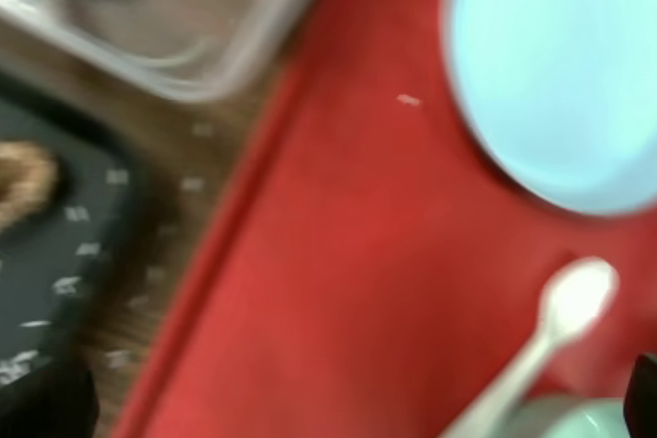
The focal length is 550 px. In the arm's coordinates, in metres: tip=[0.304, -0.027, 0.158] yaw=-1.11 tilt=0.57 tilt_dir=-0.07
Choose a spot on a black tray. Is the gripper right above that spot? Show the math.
Black tray: at (54, 252)
Spot straight below the gripper: (253, 269)
Gap right in the picture ≈ -0.082 m
Gap up in the picture ≈ 0.010 m
Picture right, in the arm's axes = (cos(yaw), sin(yaw)) = (cos(-1.11), sin(-1.11)) = (0.445, -0.896)
Picture up, in the arm's axes = (-sin(yaw), cos(yaw)) = (0.896, 0.445)
Move = gap right * picture right + gap up * picture up = -0.082 * (0.445, -0.896) + 0.010 * (0.896, 0.445) = (-0.028, 0.078) m
Goal = tip + move = (0.304, -0.027) + (-0.028, 0.078) = (0.276, 0.051) m
Distance to move = sqrt((-0.028)^2 + 0.078^2) = 0.083 m
Lined up (within 0.02 m)? 0.083 >= 0.02, so no
